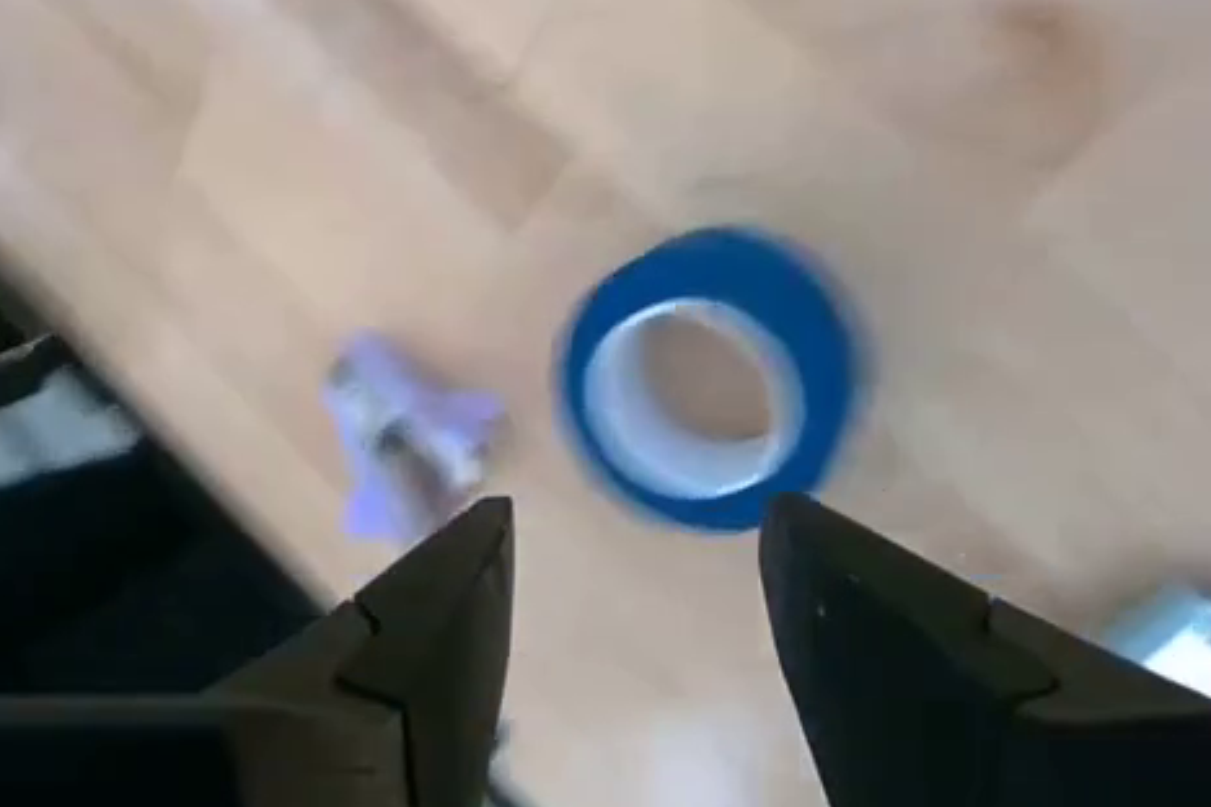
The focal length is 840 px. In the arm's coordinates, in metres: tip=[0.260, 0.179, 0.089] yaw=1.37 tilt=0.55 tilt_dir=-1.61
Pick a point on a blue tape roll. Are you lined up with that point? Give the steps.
Blue tape roll: pixel (725, 275)
Going straight down, the gripper lands at: (790, 352)
Error right in the image ≈ -0.015 m
Error up in the image ≈ 0.012 m
Image right, in the arm's axes = (cos(yaw), sin(yaw)) = (cos(1.37), sin(1.37)) = (0.199, 0.980)
Image up, in the arm's axes = (-sin(yaw), cos(yaw)) = (-0.980, 0.199)
Move = error right × image right + error up × image up = -0.015 × (0.199, 0.980) + 0.012 × (-0.980, 0.199) = (-0.015, -0.012) m
Goal = tip + move = (0.260, 0.179) + (-0.015, -0.012) = (0.245, 0.167) m
Length of the move = √((-0.015)² + (-0.012)²) = 0.019 m
Lined up (within 0.02 m)? 0.019 < 0.02, so yes
